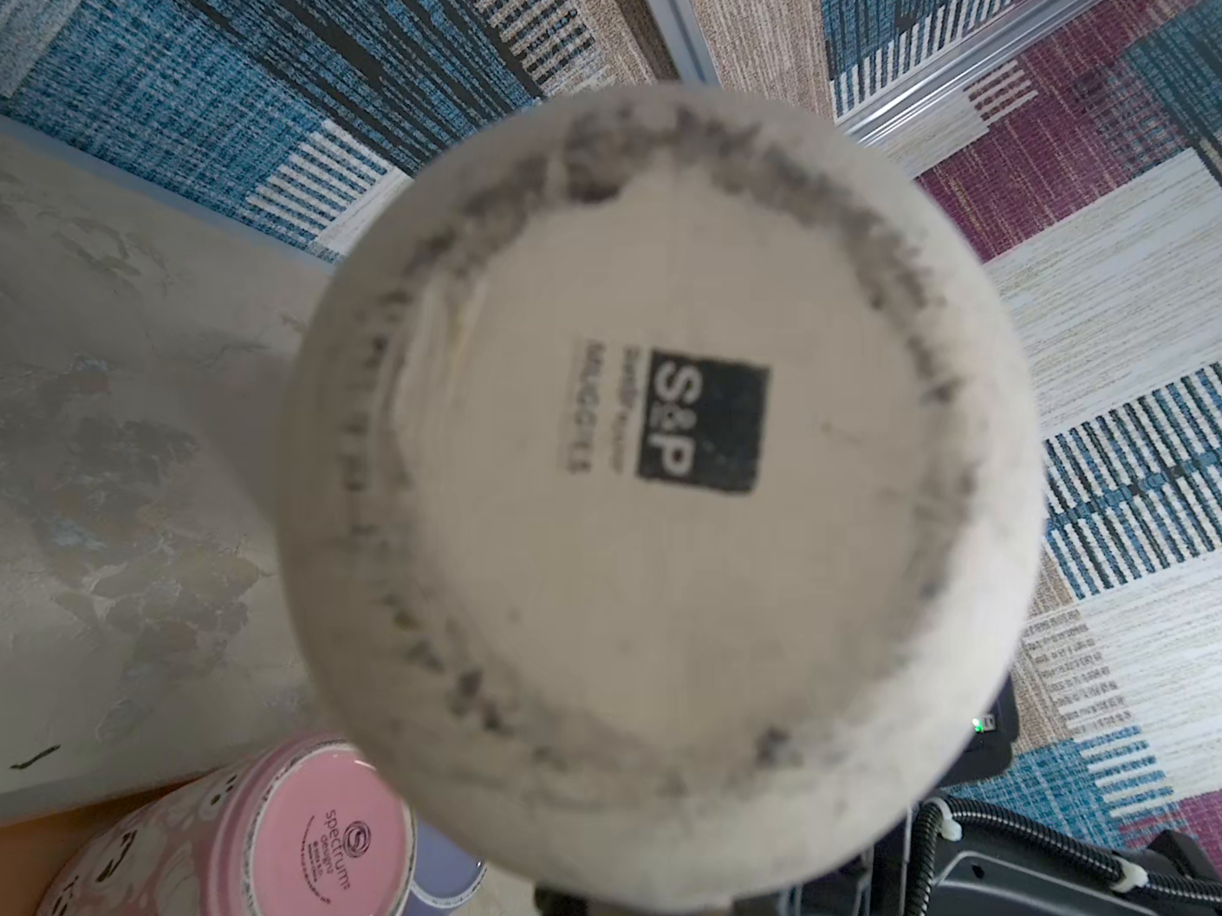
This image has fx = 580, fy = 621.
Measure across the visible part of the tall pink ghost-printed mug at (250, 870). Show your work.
Physical size ~ 13.6 cm
Edges: (61, 870), (412, 870)
Apparent size = 412 - 61 = 351 px
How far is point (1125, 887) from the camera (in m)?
0.297
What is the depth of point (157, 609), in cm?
31.3
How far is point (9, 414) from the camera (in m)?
0.290
